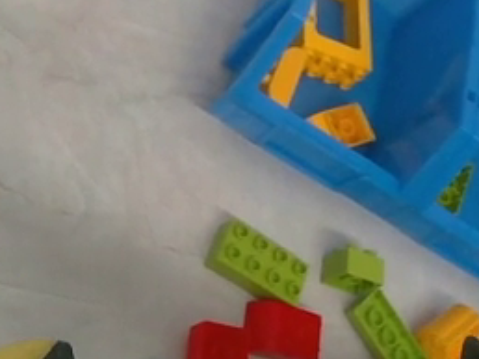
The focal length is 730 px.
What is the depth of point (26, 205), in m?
0.423
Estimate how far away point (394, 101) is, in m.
0.586
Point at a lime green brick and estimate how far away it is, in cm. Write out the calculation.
Location: (353, 270)
Edges: (326, 259), (382, 278)
Size in the image = √((382 - 326)² + (278 - 259)²) = 59 px
Real size ≈ 4.0 cm
Distance = focal length · real size / size in the image = 730 · 4.0 / 59 = 49.5 cm
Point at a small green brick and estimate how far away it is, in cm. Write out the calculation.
Location: (245, 257)
Edges: (215, 239), (301, 290)
Size in the image = √((301 - 215)² + (290 - 239)²) = 100 px
Real size ≈ 6.7 cm
Distance = focal length · real size / size in the image = 730 · 6.7 / 100 = 48.9 cm
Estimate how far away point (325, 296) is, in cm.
50.8
